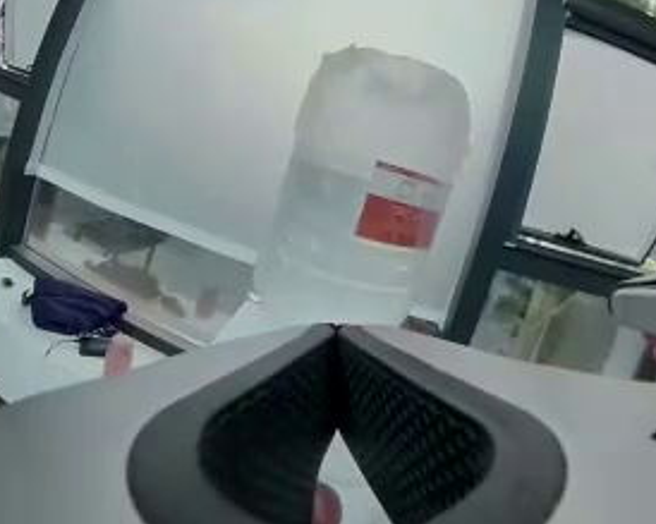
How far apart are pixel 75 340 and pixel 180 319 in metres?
0.364

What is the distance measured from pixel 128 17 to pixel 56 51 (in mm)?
326

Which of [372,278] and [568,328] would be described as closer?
[372,278]

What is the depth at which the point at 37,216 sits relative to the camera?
4.344ft

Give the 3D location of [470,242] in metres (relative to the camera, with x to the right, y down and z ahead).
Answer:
(0.432, -0.045, 1.069)

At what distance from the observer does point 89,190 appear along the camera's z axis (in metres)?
1.214

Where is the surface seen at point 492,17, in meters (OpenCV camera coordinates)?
(0.534, -0.753, 0.904)

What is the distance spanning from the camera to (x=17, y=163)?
116.6 cm

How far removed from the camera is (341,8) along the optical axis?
3.149 ft

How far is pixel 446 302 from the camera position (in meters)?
1.102

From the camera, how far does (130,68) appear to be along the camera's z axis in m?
1.100

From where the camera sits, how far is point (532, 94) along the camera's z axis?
0.869 meters

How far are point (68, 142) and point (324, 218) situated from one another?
130.9cm

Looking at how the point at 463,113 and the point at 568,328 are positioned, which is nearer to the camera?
the point at 463,113

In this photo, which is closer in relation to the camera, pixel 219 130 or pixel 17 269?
pixel 219 130

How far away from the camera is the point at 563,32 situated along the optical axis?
0.863m

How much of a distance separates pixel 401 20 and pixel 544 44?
1.508 feet
